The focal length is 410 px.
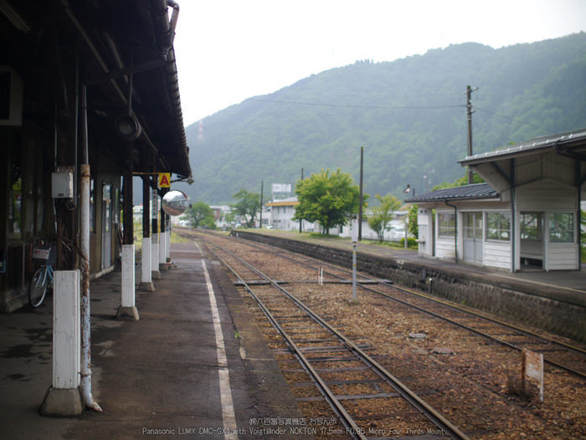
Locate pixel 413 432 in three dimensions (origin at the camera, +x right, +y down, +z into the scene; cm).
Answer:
(116, 204, 398)

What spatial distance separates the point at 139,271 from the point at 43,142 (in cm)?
732

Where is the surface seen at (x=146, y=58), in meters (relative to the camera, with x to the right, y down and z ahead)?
(-1.98, -2.19, 5.60)

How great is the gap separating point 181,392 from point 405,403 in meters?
2.46

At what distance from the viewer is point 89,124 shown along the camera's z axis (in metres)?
7.66

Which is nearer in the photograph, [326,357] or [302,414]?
[302,414]

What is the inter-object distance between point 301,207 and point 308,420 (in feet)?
111

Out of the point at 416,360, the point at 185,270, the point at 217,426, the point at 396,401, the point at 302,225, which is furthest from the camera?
the point at 302,225

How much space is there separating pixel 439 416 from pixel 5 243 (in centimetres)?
648

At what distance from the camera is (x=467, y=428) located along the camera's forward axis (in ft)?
13.5

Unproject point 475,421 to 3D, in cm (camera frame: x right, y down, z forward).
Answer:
(188, 208, 427)

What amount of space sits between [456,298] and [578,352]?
14.3 feet

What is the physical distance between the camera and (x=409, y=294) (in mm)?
11867

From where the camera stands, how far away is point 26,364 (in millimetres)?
4680

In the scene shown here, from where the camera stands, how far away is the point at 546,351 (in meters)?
6.81

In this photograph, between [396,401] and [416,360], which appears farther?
[416,360]

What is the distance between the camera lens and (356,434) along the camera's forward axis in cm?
383

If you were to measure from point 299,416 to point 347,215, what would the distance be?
33.0 metres

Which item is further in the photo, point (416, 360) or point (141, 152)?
point (141, 152)

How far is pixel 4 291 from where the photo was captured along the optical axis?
6.52 m

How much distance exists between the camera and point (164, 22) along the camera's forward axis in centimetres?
392

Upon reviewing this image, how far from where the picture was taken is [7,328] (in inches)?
230

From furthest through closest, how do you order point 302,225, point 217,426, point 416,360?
1. point 302,225
2. point 416,360
3. point 217,426
